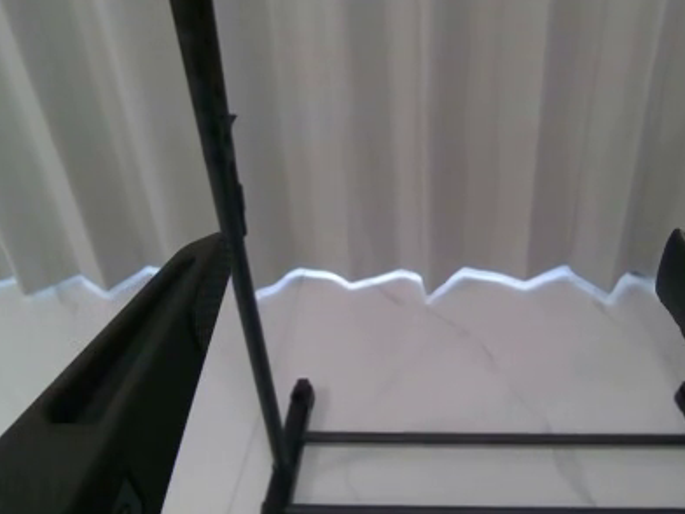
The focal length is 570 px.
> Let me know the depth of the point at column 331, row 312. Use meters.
Approx. 1.32m.
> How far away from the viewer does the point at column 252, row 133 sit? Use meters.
Approx. 1.27m.
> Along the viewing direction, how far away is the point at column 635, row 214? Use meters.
Approx. 1.24m.
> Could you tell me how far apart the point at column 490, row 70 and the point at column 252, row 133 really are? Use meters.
Approx. 0.52m.
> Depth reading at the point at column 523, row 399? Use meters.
Approx. 1.04m.
